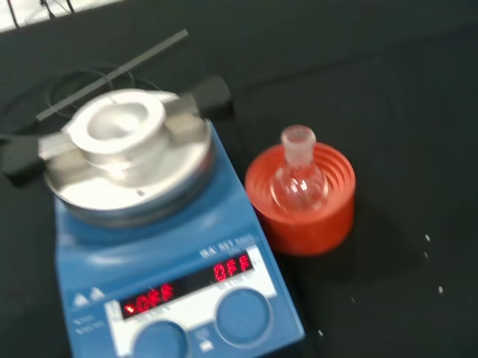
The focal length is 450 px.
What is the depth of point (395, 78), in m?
0.545
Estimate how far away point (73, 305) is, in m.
0.336
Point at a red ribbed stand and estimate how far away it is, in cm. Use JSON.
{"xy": [314, 233], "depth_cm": 37.4}
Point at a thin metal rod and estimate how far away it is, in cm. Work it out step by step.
Position in the image: (161, 46)
Endpoints: (37, 119), (186, 32)
Size in pixels = √((186 - 37)² + (119 - 32)²) = 173 px
True size ≈ 24.8 cm
Depth = focal length · true size / size in pixels = 450 · 24.8 / 173 = 64.5 cm
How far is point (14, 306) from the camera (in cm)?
40.4
